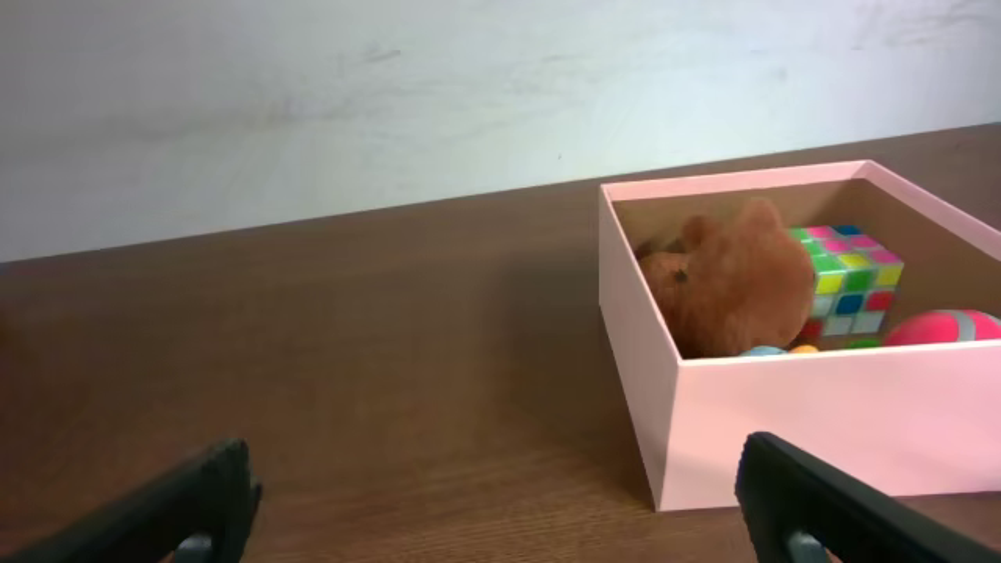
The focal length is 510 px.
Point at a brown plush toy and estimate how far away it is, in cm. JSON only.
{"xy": [731, 286], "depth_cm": 29.5}
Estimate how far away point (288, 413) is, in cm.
33.9
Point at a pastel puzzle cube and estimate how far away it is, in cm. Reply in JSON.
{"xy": [856, 268], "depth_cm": 31.9}
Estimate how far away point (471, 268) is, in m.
0.475
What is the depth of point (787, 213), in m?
0.366
